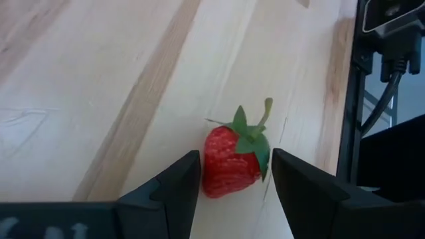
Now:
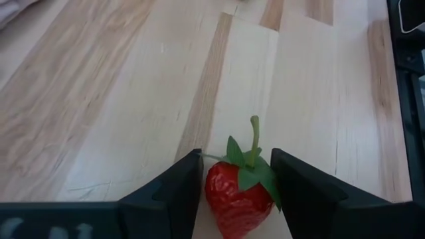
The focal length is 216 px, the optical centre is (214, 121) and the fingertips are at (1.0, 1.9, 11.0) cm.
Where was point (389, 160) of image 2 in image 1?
[326, 139]
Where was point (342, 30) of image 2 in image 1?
[315, 16]
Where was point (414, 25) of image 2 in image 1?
[373, 26]
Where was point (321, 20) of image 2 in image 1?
[298, 0]
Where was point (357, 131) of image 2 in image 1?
[306, 111]
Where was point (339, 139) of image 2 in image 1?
[289, 115]
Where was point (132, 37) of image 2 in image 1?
out of view
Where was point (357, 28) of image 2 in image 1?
[328, 19]
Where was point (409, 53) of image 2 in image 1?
[363, 52]
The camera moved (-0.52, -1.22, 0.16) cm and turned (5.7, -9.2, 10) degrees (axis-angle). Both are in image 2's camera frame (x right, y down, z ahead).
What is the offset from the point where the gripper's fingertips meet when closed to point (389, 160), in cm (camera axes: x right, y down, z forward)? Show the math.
In image 1: (326, 139)
Lens distortion: small
Without the rotation = (326, 139) rotated by (-5.7, 9.2, -10) degrees = (379, 138)
Parallax in y = 138 - 160 = -22 px
Pixels from centre = 138 - 121 = 17 px
Depth = (focal length * move down - pixels from centre * move ahead) / parallax = (216 * (-1.22) - 17 * 0.16) / (-22) = (-263.52 - 2.72) / (-22) = -266.24 / (-22) = 12.1 cm
Right of the camera = (x - centre x) * depth / focal length = (389 - 214) * 12.1 / 216 = 9.8 cm
Down from the camera = (y - centre y) * depth / focal length = (160 - 121) * 12.1 / 216 = 2.2 cm
Offset = (right, down, depth) - fingertips = (9.8, 2.2, 12.1) - (1.0, 1.9, 11.0) = (8.8, 0.3, 1.1) cm
Would the fingertips close on that exact spot? no
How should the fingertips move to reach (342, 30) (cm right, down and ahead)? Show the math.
In image 1: (315, 16)
Lens distortion: small
Without the rotation = (315, 16) rotated by (-5.7, 9.2, -10) degrees = (335, 15)
Parallax in y = 15 - 30 = -15 px
Pixels from centre = 15 - 121 = -106 px
Depth = (focal length * move down - pixels from centre * move ahead) / parallax = (216 * (-1.22) - (-106) * 0.16) / (-15) = (-263.52 - (-16.96)) / (-15) = -246.56 / (-15) = 16.4 cm
Right of the camera: about 9.8 cm
Down from the camera: about -7.1 cm
Offset = (right, down, depth) - fingertips = (9.8, -7.1, 16.4) - (1.0, 1.9, 11.0) = (8.8, -9.0, 5.4) cm
Would the fingertips close on that exact spot? no
